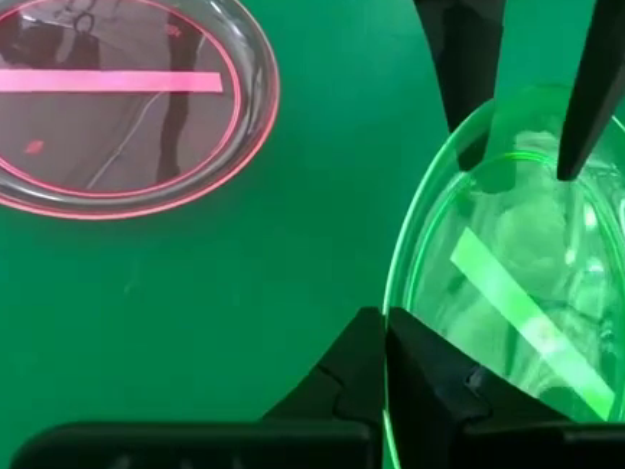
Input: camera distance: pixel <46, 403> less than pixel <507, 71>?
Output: Yes.
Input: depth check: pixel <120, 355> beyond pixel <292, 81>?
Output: No.
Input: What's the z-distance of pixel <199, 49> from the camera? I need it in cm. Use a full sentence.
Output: Pixel <199, 49> is at a depth of 24.5 cm.
